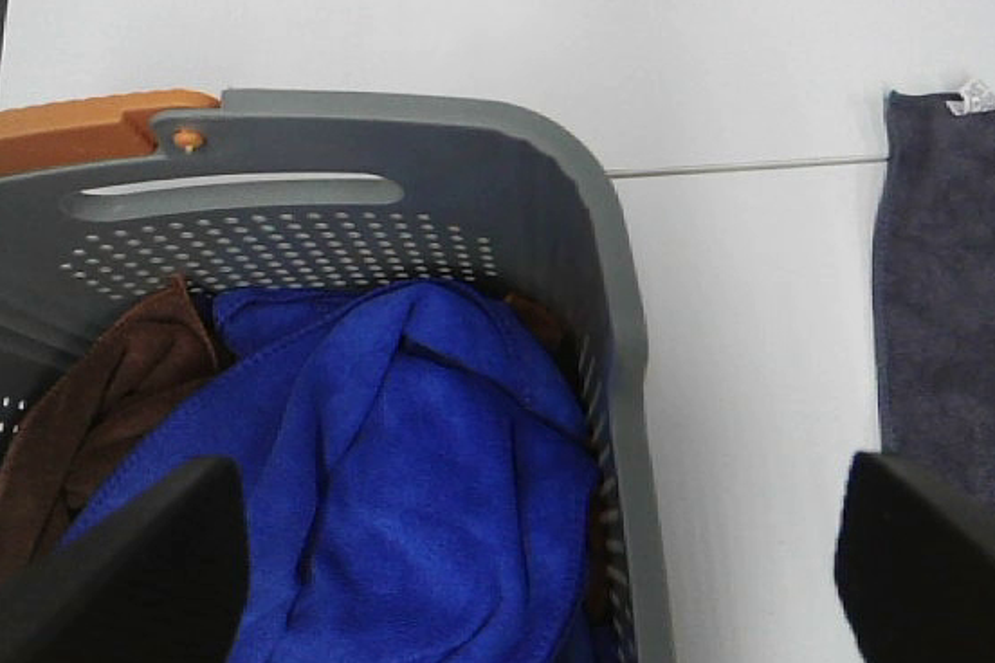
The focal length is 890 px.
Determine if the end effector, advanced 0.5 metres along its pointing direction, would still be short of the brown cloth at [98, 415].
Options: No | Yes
No
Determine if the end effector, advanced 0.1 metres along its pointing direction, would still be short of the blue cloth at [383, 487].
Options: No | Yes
Yes
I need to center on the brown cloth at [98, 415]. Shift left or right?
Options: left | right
left
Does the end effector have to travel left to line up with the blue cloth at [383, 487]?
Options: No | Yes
Yes
